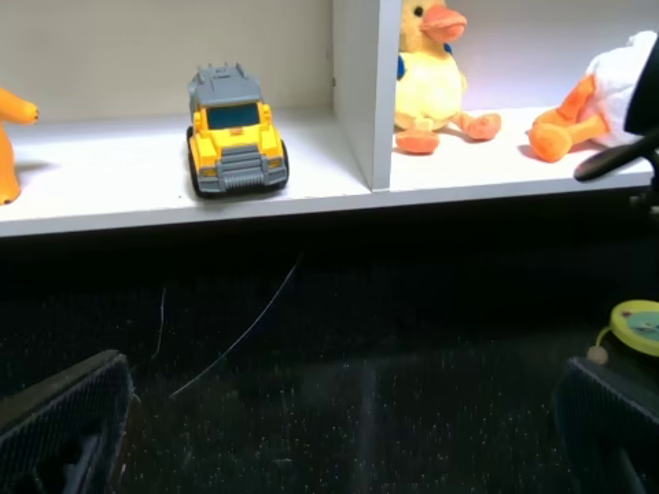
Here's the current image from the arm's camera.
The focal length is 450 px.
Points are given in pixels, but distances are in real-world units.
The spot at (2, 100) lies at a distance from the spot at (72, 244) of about 17.0 centimetres.
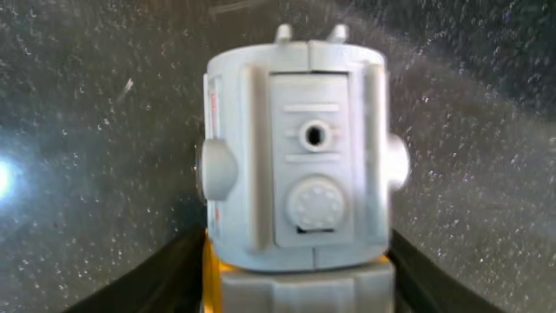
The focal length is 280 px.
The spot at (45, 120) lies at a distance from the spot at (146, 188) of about 4.9 centimetres.
